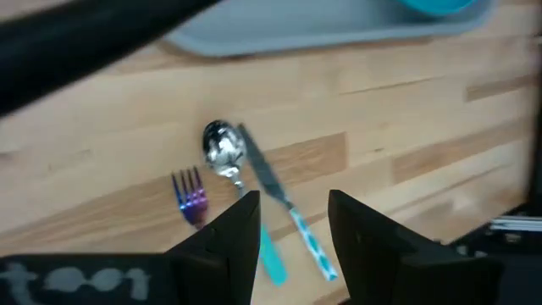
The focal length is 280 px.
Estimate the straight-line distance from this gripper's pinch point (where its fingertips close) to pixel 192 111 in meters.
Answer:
0.194

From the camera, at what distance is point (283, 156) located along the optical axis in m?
0.341

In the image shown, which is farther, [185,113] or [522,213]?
[522,213]

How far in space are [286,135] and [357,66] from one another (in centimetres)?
13.1

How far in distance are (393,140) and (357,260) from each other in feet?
1.156

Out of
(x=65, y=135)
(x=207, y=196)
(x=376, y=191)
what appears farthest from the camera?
(x=376, y=191)

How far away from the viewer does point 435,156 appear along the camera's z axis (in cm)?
45.8

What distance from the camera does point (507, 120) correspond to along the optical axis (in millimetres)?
496

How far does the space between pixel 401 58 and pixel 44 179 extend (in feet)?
1.332

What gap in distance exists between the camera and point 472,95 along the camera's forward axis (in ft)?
1.533

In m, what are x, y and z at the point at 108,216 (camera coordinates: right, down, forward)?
(-0.153, 0.057, 0.252)

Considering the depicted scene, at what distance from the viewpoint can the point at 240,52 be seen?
0.900 feet

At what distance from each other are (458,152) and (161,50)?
0.513 meters

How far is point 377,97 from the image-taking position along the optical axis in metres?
0.370

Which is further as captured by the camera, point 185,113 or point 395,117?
point 395,117

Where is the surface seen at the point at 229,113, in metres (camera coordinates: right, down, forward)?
(-0.046, -0.044, 0.291)

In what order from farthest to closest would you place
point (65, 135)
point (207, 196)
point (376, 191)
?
point (376, 191)
point (207, 196)
point (65, 135)

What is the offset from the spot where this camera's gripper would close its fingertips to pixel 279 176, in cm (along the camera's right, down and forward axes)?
(-0.3, 0.8, 23.5)

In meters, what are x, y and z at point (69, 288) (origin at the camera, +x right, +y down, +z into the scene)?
(-0.026, 0.017, 0.035)

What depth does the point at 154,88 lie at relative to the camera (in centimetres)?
24.7

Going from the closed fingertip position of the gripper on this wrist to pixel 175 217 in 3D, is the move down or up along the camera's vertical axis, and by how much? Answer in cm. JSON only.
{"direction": "down", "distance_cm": 4.7}

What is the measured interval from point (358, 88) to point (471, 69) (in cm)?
23.8

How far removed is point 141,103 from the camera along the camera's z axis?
24.4 centimetres

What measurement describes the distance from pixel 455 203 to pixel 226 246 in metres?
0.609

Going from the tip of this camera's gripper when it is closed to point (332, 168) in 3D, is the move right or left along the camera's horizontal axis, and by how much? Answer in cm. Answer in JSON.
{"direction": "right", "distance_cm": 7.4}

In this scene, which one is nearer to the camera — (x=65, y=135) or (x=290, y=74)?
(x=65, y=135)

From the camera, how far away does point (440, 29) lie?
0.348 meters
